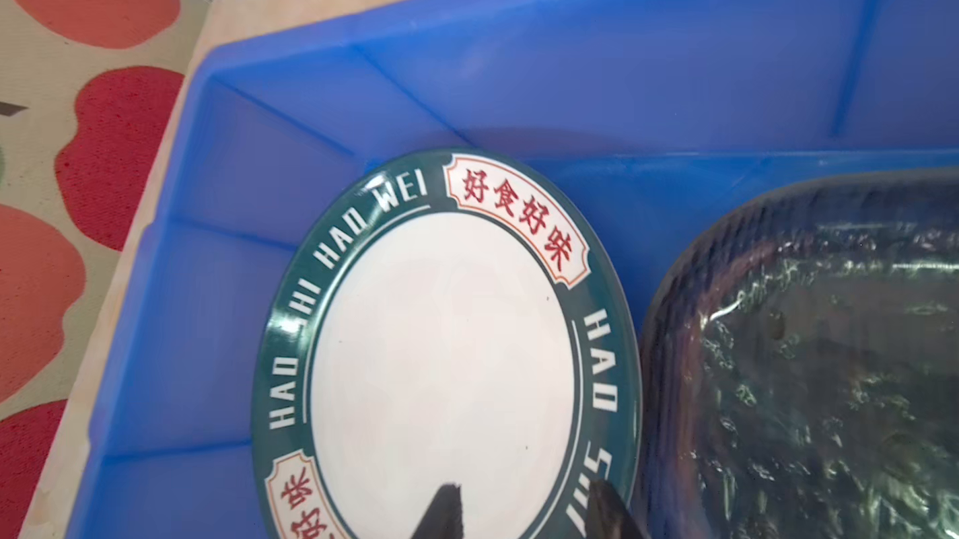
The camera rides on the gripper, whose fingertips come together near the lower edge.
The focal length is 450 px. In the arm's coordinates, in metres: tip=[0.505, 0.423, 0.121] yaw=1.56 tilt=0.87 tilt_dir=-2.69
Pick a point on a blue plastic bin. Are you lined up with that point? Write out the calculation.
Blue plastic bin: pixel (926, 17)
Going straight down, the gripper lands at: (602, 468)
Gap right in the picture ~ 0.091 m
Gap up in the picture ~ 0.095 m
Picture right, in the arm's axes = (cos(yaw), sin(yaw)) = (cos(1.56), sin(1.56)) = (0.011, 1.000)
Picture up, in the arm's axes = (-sin(yaw), cos(yaw)) = (-1.000, 0.011)
Move = gap right * picture right + gap up * picture up = 0.091 * (0.011, 1.000) + 0.095 * (-1.000, 0.011) = (-0.094, 0.092) m
Target = tip + move = (0.505, 0.423) + (-0.094, 0.092) = (0.411, 0.515) m
Length of the move = sqrt((-0.094)**2 + 0.092**2) = 0.132 m
Lined up (within 0.02 m)? 0.132 >= 0.02, so no
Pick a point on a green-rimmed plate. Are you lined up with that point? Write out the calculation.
Green-rimmed plate: pixel (450, 347)
Going straight down, the gripper lands at: (602, 468)
Gap right in the picture ~ -0.070 m
Gap up in the picture ~ 0.039 m
Picture right, in the arm's axes = (cos(yaw), sin(yaw)) = (cos(1.56), sin(1.56)) = (0.011, 1.000)
Picture up, in the arm's axes = (-sin(yaw), cos(yaw)) = (-1.000, 0.011)
Move = gap right * picture right + gap up * picture up = -0.070 * (0.011, 1.000) + 0.039 * (-1.000, 0.011) = (-0.040, -0.070) m
Target = tip + move = (0.505, 0.423) + (-0.040, -0.070) = (0.465, 0.353) m
Length of the move = sqrt((-0.040)**2 + (-0.070)**2) = 0.081 m
Lined up (within 0.02 m)? 0.081 >= 0.02, so no
